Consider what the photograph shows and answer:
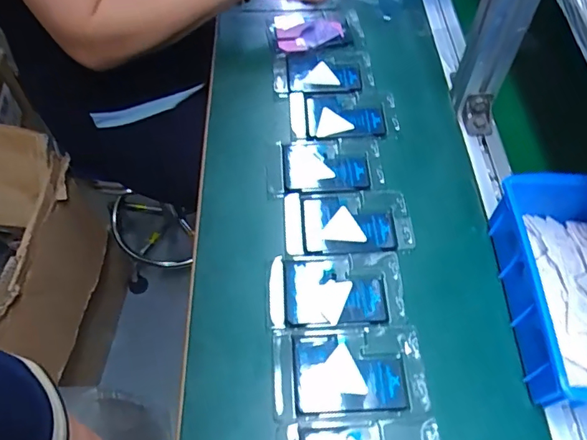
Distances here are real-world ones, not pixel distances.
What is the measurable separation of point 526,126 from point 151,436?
0.786 metres

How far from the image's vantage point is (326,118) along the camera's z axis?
1.836 ft

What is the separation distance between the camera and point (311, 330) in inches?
16.79

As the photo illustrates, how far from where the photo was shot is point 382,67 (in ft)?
1.984

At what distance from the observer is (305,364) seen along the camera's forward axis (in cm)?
41.0

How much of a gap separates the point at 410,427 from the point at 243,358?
149 mm

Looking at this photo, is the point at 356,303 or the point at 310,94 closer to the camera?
the point at 356,303

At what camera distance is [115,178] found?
0.865 m

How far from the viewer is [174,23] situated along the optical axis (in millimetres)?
590

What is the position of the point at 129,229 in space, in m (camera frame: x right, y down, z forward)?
(-0.449, 0.026, 1.314)

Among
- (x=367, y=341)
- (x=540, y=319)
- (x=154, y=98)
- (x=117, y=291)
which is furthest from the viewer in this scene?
(x=117, y=291)

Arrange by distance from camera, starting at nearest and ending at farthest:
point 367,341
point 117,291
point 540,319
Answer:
point 540,319 → point 367,341 → point 117,291

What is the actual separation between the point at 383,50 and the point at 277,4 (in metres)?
0.157

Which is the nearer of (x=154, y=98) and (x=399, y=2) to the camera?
(x=399, y=2)

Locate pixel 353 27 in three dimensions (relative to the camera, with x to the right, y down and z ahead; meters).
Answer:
(0.079, -0.254, 0.632)

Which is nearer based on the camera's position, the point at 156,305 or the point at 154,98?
the point at 154,98

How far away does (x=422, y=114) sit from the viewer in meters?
0.566

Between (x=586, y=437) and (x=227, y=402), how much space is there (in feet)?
0.950

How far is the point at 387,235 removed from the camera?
1.553 ft

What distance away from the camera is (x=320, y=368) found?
0.406m

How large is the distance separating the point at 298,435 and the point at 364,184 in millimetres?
254

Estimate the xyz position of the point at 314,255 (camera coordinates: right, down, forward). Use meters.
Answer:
(0.021, 0.034, 0.469)

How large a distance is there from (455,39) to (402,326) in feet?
1.389
